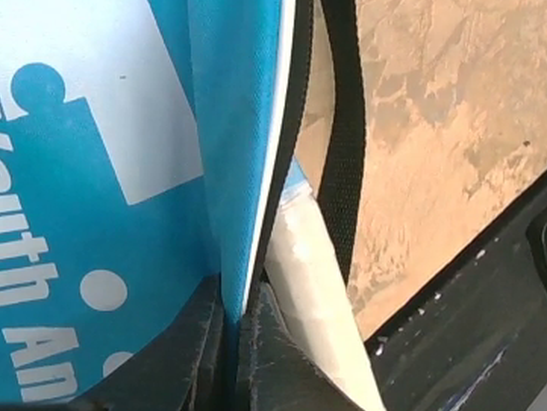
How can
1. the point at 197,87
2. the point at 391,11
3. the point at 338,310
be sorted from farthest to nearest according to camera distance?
the point at 391,11 → the point at 338,310 → the point at 197,87

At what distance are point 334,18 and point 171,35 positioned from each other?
0.125 m

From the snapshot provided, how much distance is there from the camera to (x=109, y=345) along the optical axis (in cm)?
15.7

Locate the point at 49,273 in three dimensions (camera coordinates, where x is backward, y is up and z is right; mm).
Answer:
(-149, -17, -57)

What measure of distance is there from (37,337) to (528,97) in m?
0.311

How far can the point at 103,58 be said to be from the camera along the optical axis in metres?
0.139

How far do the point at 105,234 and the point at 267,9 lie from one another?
2.74 inches

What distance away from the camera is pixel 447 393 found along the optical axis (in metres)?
0.315

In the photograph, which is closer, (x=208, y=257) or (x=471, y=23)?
(x=208, y=257)

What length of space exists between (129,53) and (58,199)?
0.129 ft

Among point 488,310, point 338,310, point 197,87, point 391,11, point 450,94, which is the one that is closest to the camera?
point 197,87

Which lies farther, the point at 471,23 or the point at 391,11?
the point at 471,23

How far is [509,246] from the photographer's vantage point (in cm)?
34.6

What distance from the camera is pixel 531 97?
0.357 m

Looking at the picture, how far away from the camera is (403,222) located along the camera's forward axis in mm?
293

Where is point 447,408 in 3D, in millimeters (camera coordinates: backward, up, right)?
(-315, -108, 93)

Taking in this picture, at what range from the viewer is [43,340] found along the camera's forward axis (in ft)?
0.502

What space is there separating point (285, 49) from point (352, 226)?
156 millimetres

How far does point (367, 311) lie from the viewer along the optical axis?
0.282 m

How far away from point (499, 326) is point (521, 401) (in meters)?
0.057

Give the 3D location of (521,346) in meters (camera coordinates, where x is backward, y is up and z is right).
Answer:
(-0.356, -0.085, 0.149)

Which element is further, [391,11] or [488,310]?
[488,310]

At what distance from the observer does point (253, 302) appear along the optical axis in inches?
4.82
